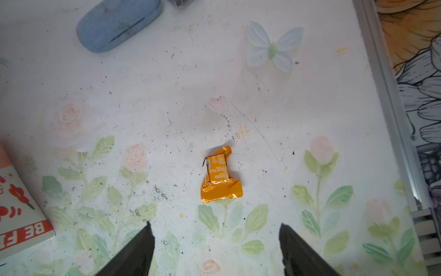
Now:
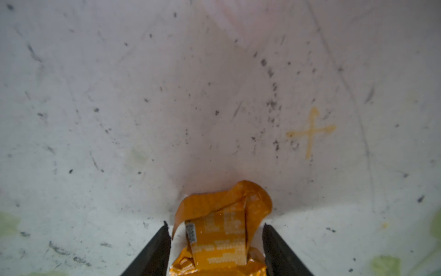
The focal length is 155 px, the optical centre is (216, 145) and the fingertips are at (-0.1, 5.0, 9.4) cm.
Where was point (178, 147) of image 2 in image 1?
[203, 141]
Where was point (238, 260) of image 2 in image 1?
[225, 176]
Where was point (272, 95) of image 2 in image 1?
[228, 123]
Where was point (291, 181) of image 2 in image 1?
[241, 149]
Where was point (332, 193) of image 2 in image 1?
[257, 153]
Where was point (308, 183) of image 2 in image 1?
[247, 150]
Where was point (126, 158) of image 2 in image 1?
[187, 146]
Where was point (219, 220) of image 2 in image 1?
[216, 158]
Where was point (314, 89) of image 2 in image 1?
[239, 120]
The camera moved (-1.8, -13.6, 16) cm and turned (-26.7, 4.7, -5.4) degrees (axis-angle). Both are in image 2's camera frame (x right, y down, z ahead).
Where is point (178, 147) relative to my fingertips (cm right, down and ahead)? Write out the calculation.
Match in image 1: (203, 141)
Lens distortion: small
Corrected for the turn = (203, 141) rotated by (26.7, -4.7, 5.4) degrees = (191, 59)
Parallax in y = 59 - 147 = -88 px
Pixels from centre = 59 - 145 = -86 px
Depth = (focal length * move down - pixels from centre * move ahead) / parallax = (155 * (-13.6) - (-86) * 16) / (-88) = (-2108 - (-1376)) / (-88) = -732 / (-88) = 8.3 cm
Right of the camera = (x - centre x) * depth / focal length = (178 - 216) * 8.3 / 155 = -2.0 cm
Down from the camera = (y - centre y) * depth / focal length = (147 - 145) * 8.3 / 155 = 0.1 cm
Offset = (right, down, depth) - fingertips = (-2.0, 0.1, 8.3) - (-0.1, 5.0, 9.4) = (-1.9, -4.9, -1.1) cm
Between the fingers? no
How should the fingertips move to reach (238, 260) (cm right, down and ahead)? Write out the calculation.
Match in image 1: (225, 176)
Lens distortion: small
Corrected for the turn = (225, 176) rotated by (26.7, -4.7, 5.4) degrees = (213, 103)
Parallax in y = 103 - 260 = -157 px
Pixels from centre = 103 - 145 = -42 px
Depth = (focal length * move down - pixels from centre * move ahead) / parallax = (155 * (-13.6) - (-42) * 16) / (-157) = (-2108 - (-672)) / (-157) = -1436 / (-157) = 9.1 cm
Right of the camera ~ 1.3 cm
Down from the camera ~ 6.3 cm
Offset = (right, down, depth) - fingertips = (1.3, 6.3, 9.1) - (-0.1, 5.0, 9.4) = (1.4, 1.3, -0.3) cm
Between the fingers? maybe
